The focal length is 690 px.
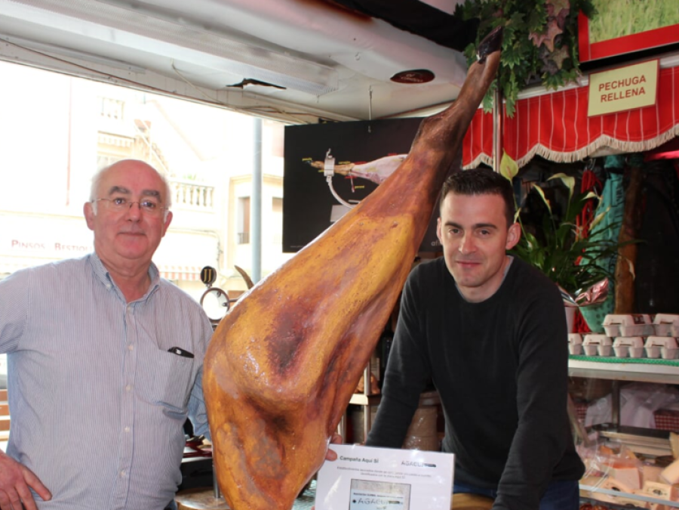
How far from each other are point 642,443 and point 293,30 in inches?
98.4

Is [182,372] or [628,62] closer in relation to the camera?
[182,372]

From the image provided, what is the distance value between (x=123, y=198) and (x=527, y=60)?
8.67 feet

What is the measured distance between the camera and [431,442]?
13.5 feet

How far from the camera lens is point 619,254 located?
360cm

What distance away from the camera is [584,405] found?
335cm

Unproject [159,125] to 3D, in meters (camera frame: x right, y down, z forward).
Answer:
(-3.23, -2.33, 12.27)

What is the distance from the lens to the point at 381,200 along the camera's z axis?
86cm

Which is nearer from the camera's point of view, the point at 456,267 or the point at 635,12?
the point at 456,267

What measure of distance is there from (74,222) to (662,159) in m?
8.76

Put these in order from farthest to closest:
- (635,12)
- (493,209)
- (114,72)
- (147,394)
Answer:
(114,72) > (635,12) > (147,394) > (493,209)

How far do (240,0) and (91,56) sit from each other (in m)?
1.35

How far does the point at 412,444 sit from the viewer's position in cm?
377

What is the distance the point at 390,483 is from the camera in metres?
1.06

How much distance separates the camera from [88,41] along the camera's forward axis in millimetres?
3855

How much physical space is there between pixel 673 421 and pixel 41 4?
332 centimetres

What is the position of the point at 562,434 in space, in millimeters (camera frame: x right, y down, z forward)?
(487, 393, 1539)

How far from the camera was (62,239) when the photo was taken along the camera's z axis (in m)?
10.3

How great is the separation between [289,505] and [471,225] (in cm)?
81

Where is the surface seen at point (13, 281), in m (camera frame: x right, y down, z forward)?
(-0.92, 0.07, 1.92)

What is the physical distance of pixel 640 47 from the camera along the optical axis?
3.46m

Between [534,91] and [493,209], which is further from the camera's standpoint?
[534,91]

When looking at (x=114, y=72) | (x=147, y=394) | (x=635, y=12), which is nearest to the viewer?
(x=147, y=394)
